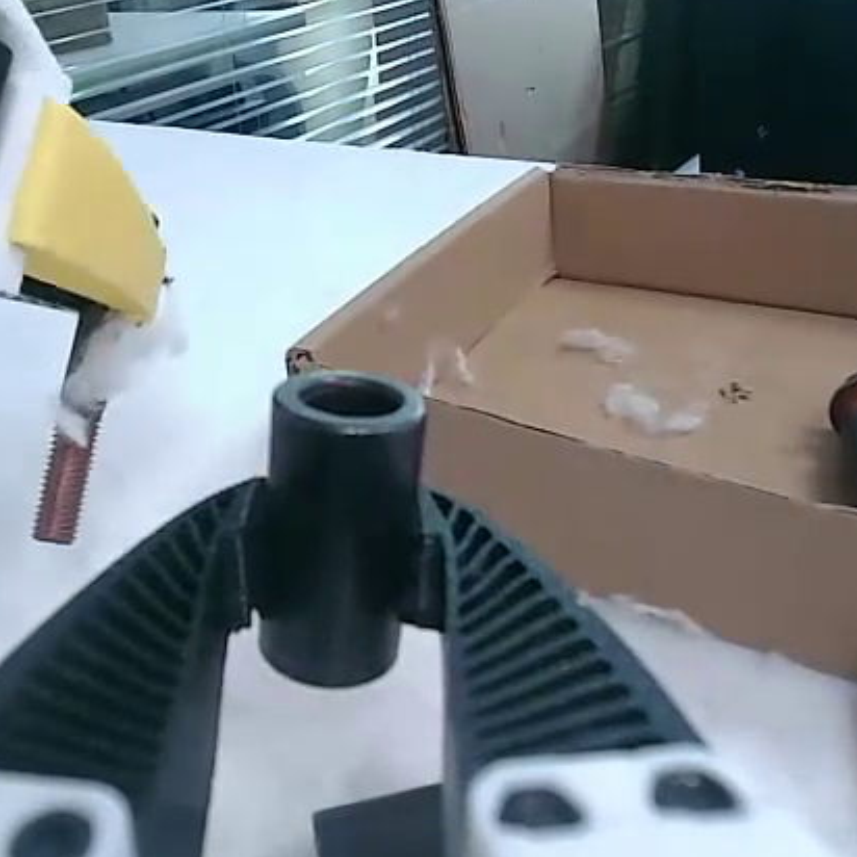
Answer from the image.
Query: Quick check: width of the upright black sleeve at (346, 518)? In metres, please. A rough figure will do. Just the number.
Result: 0.02
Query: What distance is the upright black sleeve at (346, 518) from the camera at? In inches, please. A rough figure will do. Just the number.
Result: 5
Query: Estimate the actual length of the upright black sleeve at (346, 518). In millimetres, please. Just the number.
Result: 42
